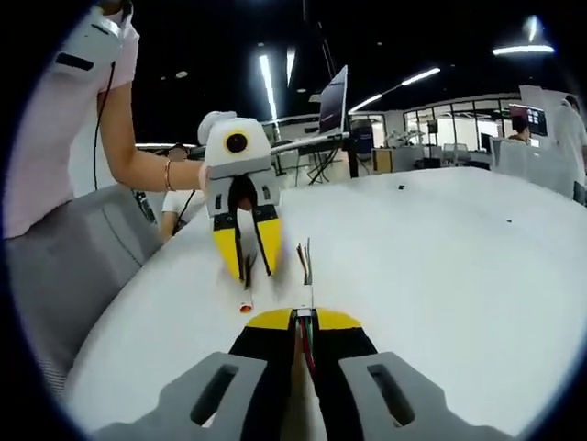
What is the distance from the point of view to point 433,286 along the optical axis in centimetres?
12.3

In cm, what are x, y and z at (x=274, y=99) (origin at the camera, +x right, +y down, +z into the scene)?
(-63.9, -324.7, 428.3)

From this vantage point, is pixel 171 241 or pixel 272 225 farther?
pixel 171 241

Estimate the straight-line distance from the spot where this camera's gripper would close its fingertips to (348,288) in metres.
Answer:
0.036

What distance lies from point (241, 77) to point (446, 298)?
3.948 meters

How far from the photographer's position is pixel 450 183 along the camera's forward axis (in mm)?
409

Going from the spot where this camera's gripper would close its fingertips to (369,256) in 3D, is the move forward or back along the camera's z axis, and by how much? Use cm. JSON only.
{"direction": "forward", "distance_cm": 5.9}

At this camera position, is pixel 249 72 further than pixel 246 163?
Yes

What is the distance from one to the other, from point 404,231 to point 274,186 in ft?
0.548

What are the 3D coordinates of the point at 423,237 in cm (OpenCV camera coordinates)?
(14.7, 1.6, 19.6)

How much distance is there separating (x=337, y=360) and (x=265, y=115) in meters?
6.162

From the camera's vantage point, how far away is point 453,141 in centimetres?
370.0

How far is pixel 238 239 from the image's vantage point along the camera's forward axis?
170 millimetres

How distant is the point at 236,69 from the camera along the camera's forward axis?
233.6 centimetres

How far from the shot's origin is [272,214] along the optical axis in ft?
0.581

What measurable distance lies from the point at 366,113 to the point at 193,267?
630.0cm

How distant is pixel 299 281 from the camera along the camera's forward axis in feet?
0.559

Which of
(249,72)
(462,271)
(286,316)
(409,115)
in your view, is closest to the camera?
(286,316)

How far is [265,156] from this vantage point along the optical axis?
204mm

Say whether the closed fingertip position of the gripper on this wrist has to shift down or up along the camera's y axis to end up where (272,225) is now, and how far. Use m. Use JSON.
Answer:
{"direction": "up", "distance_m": 0.054}

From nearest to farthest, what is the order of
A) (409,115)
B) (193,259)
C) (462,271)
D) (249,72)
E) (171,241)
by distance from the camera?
(462,271) < (193,259) < (171,241) < (249,72) < (409,115)

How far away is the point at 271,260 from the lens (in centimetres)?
14.9

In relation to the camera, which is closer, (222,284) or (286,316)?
(286,316)

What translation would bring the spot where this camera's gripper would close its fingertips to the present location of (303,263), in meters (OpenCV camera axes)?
(-0.007, -0.015, 0.068)

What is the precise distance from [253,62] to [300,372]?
3595 millimetres

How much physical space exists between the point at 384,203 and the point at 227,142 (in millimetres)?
286

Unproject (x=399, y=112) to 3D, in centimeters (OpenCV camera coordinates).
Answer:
(325.6, -362.5, 491.9)
